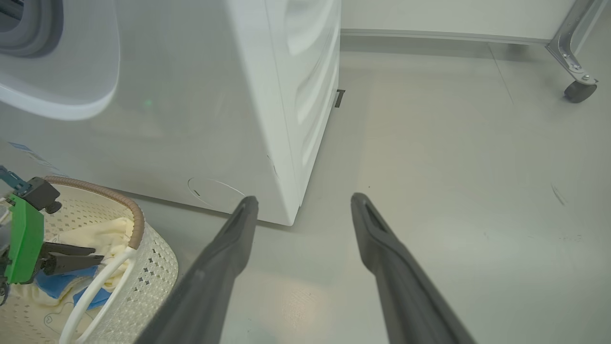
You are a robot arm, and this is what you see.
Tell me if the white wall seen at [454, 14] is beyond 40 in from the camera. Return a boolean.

False

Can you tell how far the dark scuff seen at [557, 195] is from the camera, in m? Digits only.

0.399

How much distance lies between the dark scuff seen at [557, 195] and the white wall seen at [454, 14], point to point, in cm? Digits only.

48.7

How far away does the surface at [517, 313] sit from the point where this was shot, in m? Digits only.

0.295

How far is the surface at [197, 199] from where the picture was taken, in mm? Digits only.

386

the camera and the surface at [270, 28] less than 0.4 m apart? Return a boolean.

True

